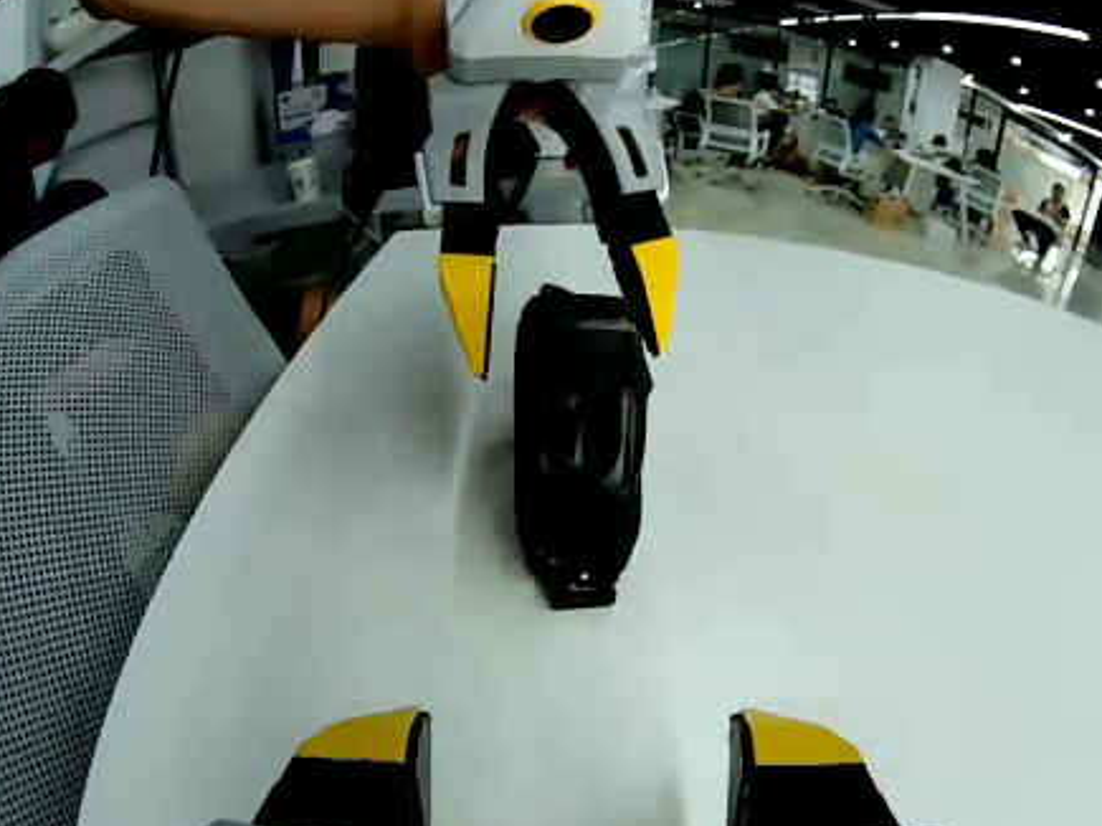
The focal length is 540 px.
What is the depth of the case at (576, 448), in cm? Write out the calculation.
Physical span ≈ 4.4 cm
Endpoints: (515, 447), (644, 450)
Span in the image = √((644 - 515)² + (450 - 447)²) = 129 px
Distance from the camera = focal length · physical span / span in the image = 540 · 4.4 / 129 = 18.4 cm
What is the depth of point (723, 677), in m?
0.168
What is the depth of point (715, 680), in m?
0.167
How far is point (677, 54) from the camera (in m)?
4.127
